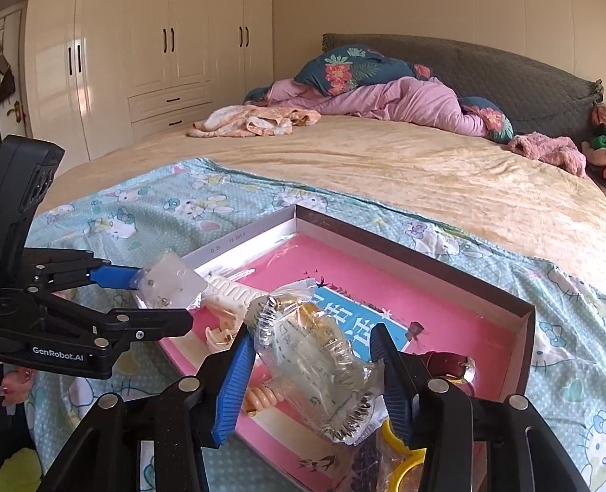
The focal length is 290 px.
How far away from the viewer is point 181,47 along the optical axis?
5.721 feet

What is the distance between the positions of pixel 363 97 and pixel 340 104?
0.125 m

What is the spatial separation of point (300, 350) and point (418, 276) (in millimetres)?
200

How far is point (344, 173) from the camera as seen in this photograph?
0.573 m

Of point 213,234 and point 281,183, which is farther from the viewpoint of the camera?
point 281,183

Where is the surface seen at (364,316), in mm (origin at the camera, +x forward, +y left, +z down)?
(242, -54, 62)

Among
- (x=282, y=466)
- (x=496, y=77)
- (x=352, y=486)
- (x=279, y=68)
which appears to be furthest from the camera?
(x=279, y=68)

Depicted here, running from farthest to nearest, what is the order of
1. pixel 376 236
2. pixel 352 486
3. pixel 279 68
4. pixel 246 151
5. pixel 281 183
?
1. pixel 279 68
2. pixel 246 151
3. pixel 281 183
4. pixel 376 236
5. pixel 352 486

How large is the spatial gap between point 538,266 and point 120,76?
2427 millimetres

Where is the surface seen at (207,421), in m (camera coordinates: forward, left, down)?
(0.062, 0.026, 0.046)

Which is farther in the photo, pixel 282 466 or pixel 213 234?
pixel 213 234

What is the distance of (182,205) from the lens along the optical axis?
0.451m

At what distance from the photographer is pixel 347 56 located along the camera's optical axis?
4.022 ft

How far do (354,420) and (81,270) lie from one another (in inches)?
7.99

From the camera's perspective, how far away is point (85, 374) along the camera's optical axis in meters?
0.092

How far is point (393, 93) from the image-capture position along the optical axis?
124.2cm

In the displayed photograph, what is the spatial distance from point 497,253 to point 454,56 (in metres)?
1.848

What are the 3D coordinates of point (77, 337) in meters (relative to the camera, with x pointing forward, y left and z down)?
(0.094, 0.103, 0.039)

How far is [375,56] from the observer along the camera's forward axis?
50.82 inches

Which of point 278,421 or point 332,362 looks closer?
point 332,362

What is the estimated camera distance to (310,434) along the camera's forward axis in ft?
0.513

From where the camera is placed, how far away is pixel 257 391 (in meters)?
0.167

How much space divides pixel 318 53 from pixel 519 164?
6.990 feet
